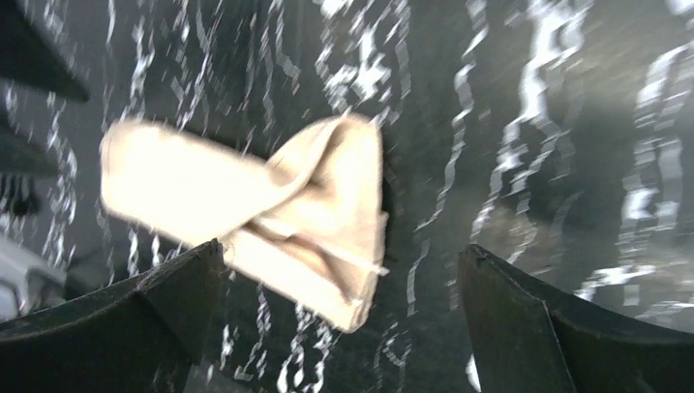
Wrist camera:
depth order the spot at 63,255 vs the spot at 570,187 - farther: The spot at 63,255.
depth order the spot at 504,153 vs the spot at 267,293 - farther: The spot at 267,293.
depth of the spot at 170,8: 334 mm.
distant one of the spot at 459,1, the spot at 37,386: The spot at 459,1.
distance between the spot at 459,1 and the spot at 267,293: 249 mm.
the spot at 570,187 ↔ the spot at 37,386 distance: 226 mm.
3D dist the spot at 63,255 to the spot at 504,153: 497 mm.
